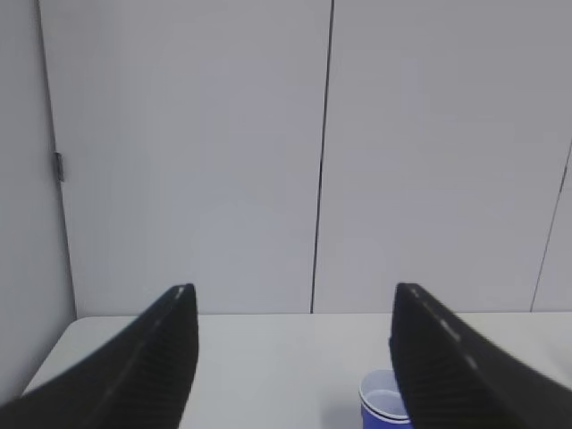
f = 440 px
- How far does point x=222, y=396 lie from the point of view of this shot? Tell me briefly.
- Relative to the camera, point x=222, y=396 sits at a depth of 0.585m.
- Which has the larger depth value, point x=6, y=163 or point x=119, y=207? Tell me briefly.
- Of the two, point x=6, y=163 and point x=119, y=207, the farther is point x=119, y=207.
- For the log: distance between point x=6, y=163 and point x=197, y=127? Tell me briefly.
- The real-world distance between point x=6, y=163 and point x=197, y=127 is approximately 0.244m.
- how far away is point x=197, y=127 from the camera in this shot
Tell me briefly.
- The distance from the camera to point x=197, y=127 is 0.651m.
